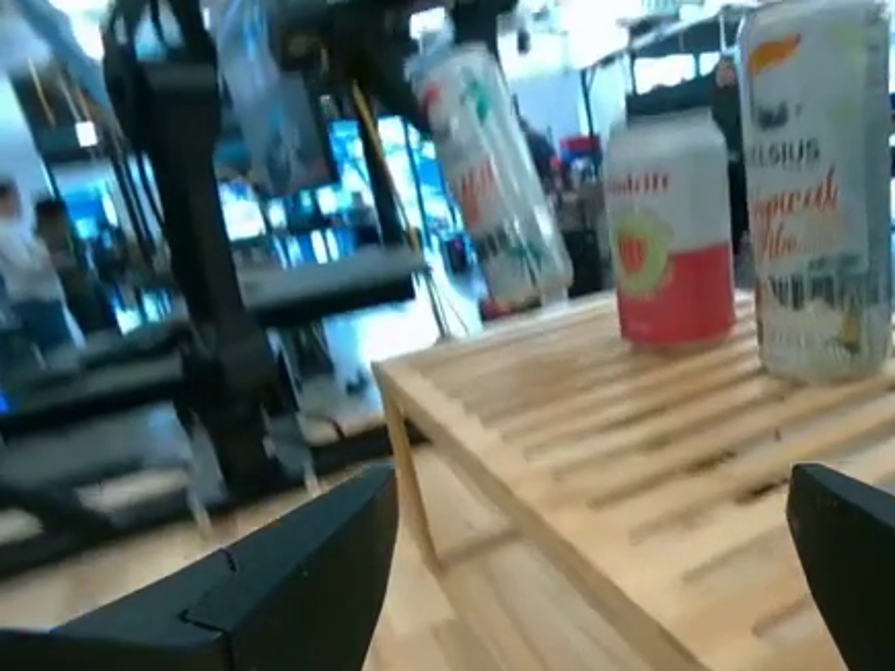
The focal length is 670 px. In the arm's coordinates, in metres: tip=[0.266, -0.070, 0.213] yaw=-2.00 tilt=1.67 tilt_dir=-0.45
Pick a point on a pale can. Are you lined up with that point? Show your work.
Pale can: pixel (463, 93)
Going straight down, the gripper lands: below the image
Error right in the image ≈ -0.037 m
Error up in the image ≈ 0.335 m
Image right, in the arm's axes = (cos(yaw), sin(yaw)) = (cos(-2.00), sin(-2.00)) = (-0.416, -0.909)
Image up, in the arm's axes = (-sin(yaw), cos(yaw)) = (0.909, -0.416)
Move = error right * image right + error up * image up = -0.037 * (-0.416, -0.909) + 0.335 * (0.909, -0.416) = (0.320, -0.106) m
Target = tip + move = (0.266, -0.070) + (0.320, -0.106) = (0.586, -0.176) m
Distance to move = sqrt(0.320^2 + (-0.106)^2) = 0.337 m
Lined up (within 0.02 m)? 0.337 >= 0.02, so no
